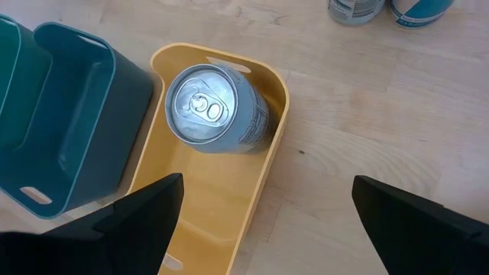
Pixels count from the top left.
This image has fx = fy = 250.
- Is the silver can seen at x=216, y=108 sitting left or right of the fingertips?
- Left.
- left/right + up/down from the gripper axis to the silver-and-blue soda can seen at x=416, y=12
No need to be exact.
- 14 centimetres right / 8 centimetres up.
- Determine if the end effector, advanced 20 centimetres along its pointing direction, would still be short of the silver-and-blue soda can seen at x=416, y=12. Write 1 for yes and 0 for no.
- 0
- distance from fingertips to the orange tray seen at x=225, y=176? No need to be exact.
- Approximately 18 centimetres.
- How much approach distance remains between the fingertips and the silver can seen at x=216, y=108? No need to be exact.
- Approximately 6 centimetres.
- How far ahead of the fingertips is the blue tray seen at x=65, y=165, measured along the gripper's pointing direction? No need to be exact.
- Approximately 23 centimetres.
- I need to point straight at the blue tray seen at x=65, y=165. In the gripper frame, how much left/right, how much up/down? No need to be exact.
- 27 centimetres left / 11 centimetres down.
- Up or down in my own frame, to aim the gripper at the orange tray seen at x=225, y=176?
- Down.
